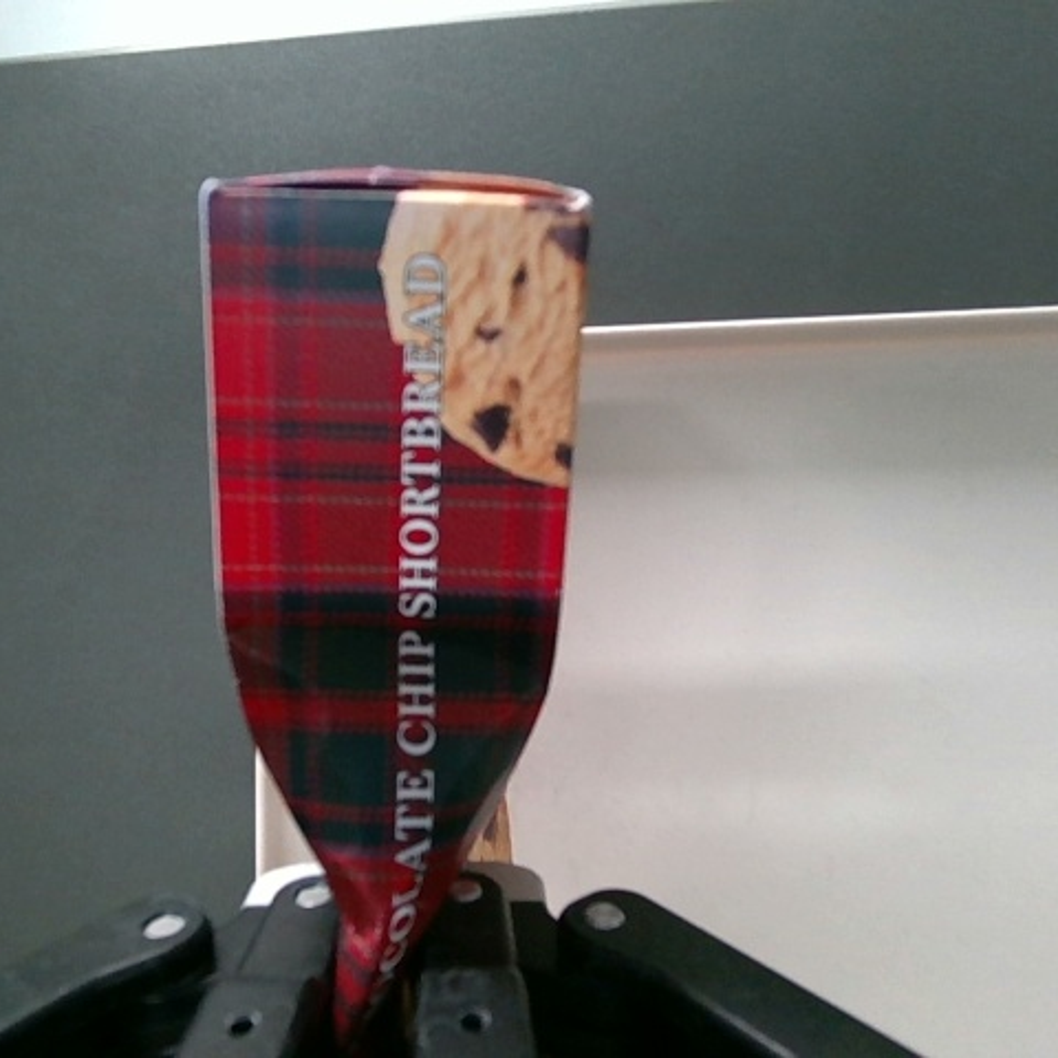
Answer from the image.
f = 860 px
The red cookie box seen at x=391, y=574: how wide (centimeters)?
3.3 centimeters
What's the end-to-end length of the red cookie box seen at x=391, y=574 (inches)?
3.3 inches
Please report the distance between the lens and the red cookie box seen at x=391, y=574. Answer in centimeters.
8.2 centimeters
